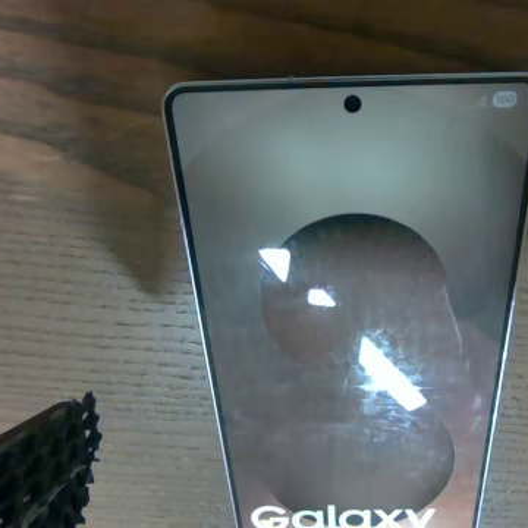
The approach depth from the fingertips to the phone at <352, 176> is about 3.2 centimetres.
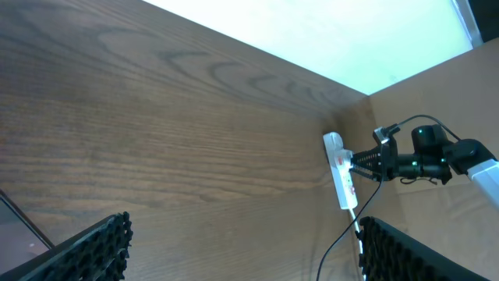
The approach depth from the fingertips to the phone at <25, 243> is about 10.5 centimetres.
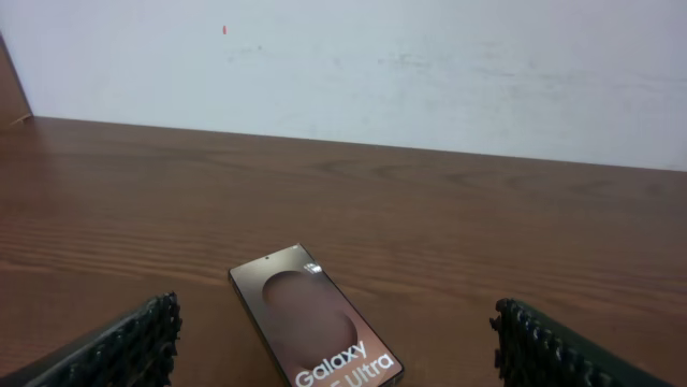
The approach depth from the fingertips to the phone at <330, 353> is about 10.8 centimetres.
